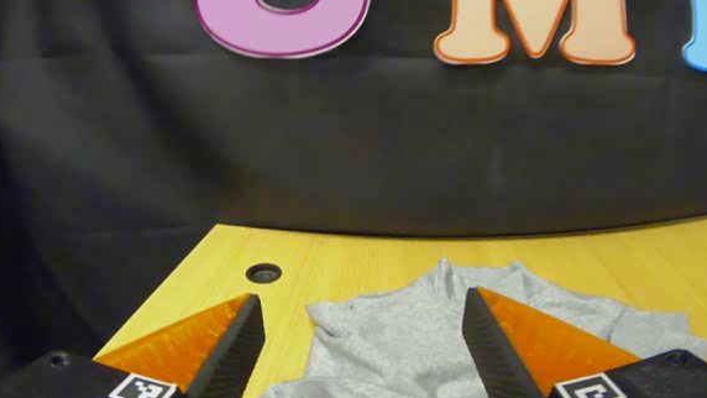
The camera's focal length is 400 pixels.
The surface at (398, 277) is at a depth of 22 inches.
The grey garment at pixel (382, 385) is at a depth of 13 inches.
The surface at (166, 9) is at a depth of 19 inches.
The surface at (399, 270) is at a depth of 22 inches.
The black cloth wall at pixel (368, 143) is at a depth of 23 inches.
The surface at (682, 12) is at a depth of 17 inches.
